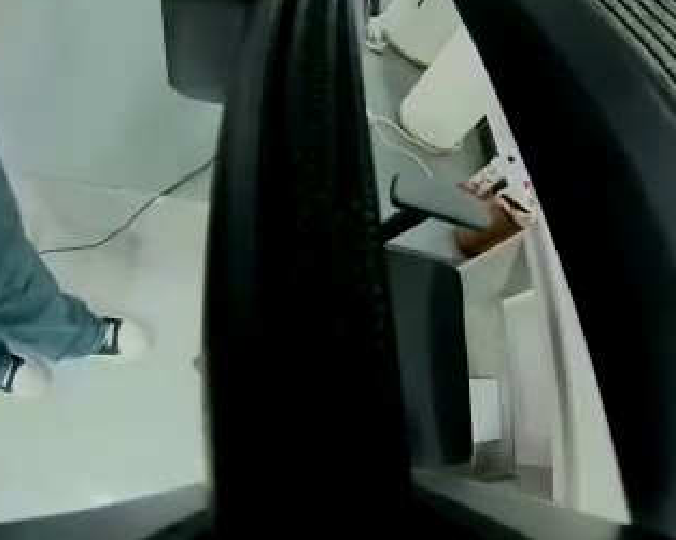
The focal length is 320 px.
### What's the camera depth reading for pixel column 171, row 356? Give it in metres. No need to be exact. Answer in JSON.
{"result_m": 0.90}

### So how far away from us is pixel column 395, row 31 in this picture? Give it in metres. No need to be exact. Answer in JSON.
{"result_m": 1.53}

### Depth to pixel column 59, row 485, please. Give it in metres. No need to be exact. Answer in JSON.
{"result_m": 0.63}

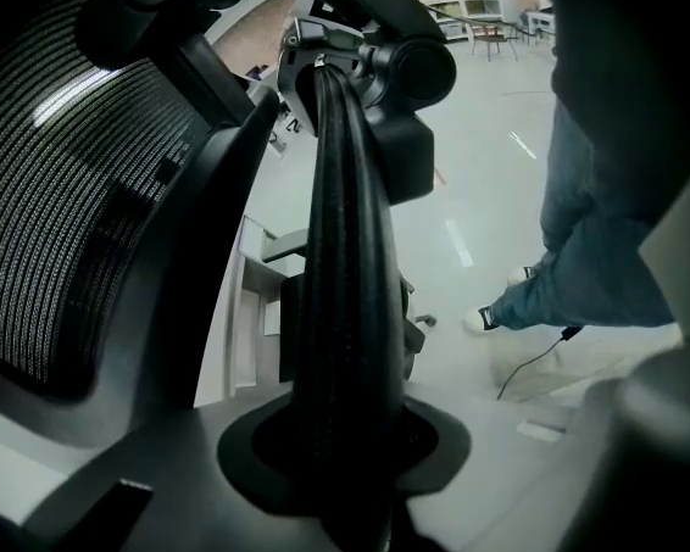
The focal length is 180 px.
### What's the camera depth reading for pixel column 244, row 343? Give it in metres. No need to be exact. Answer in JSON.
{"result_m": 0.92}

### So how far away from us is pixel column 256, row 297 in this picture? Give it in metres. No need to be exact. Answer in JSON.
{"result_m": 1.09}

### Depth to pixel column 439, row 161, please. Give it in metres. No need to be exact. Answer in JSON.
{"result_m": 1.28}

